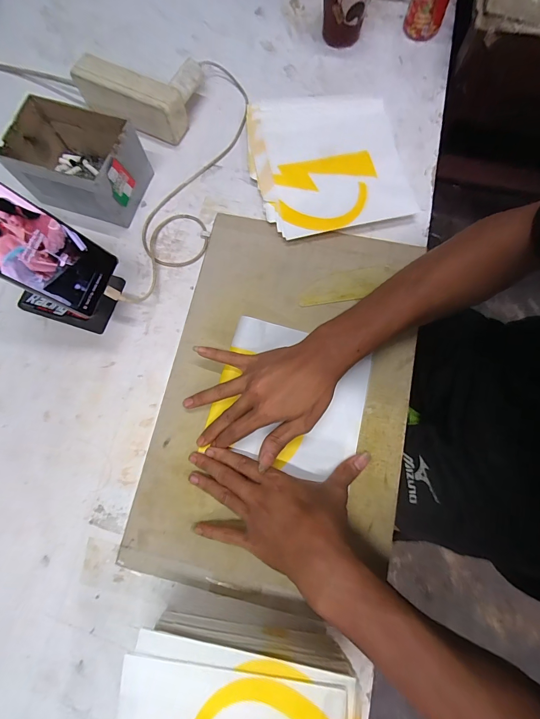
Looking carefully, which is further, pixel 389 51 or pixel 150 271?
pixel 389 51

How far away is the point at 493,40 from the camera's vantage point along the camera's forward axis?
0.415 metres

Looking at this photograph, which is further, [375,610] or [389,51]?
[389,51]

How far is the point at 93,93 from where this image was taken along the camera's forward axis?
467mm

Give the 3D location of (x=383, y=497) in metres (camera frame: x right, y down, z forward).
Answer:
(0.124, 0.150, 0.357)

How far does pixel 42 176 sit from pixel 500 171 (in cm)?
109.8

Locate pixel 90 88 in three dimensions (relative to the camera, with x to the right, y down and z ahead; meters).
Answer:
(-0.252, -0.382, 0.461)

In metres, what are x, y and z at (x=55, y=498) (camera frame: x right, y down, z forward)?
(-0.243, 0.157, 0.371)

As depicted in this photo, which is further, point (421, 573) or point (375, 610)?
point (421, 573)

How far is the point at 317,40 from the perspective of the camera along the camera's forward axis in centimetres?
53.3

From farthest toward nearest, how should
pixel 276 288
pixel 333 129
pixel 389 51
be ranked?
pixel 389 51 → pixel 333 129 → pixel 276 288

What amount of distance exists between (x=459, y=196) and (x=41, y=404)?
1.372m

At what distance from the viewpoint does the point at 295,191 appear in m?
0.437

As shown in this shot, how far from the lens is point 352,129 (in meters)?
0.461

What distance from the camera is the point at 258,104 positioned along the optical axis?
48.0 cm

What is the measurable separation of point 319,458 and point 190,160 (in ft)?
1.480

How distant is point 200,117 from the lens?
49.9 cm

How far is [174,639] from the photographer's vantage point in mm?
266

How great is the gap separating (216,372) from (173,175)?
302 millimetres

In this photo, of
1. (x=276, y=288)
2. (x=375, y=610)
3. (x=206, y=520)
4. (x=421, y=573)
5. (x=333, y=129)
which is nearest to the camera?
(x=375, y=610)

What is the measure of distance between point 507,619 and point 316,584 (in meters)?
1.105

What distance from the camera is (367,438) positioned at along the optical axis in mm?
373

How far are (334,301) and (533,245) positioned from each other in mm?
201
